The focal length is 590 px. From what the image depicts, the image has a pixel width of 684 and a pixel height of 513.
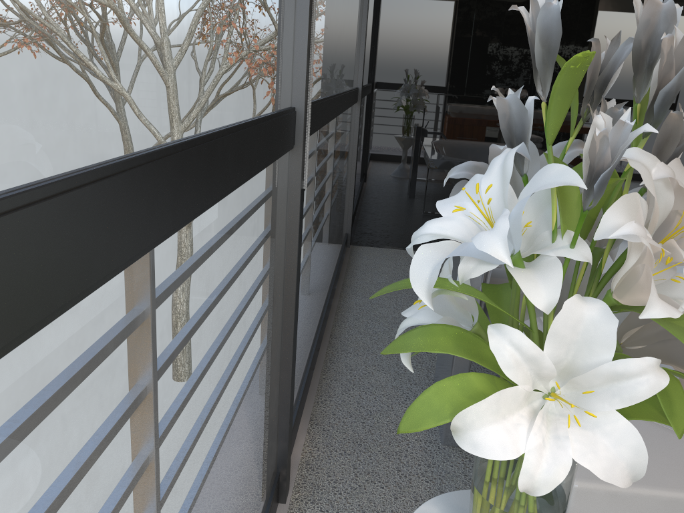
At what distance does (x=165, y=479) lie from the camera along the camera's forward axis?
2.72 m

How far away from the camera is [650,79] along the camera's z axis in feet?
2.16

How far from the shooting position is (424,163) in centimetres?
400

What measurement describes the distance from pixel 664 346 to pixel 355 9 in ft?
12.8

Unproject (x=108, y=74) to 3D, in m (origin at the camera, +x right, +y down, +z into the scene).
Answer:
(-4.93, -3.72, 12.50)

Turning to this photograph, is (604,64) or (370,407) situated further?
(370,407)

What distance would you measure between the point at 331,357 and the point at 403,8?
2.36m

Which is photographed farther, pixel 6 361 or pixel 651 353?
pixel 6 361

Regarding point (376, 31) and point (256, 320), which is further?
point (376, 31)

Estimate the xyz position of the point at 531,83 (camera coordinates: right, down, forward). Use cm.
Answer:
(122, -107, 380)

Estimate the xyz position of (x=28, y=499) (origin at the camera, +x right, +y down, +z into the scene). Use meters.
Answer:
(-0.91, 0.72, 1.71)

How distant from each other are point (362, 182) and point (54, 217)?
12.2 ft

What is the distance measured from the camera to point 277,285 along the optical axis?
216 centimetres

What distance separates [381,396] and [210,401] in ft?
2.49

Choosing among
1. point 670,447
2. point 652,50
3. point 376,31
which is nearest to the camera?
point 652,50

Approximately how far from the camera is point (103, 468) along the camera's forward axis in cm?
167

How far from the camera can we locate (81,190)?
0.42m

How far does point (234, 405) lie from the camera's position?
2373mm

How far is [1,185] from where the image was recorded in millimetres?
1979

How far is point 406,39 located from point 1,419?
10.2 ft

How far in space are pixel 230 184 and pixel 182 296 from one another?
7645 mm

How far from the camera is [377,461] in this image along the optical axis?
73.5 inches

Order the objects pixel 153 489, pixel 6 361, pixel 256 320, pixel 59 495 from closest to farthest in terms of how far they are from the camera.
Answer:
pixel 6 361, pixel 256 320, pixel 153 489, pixel 59 495
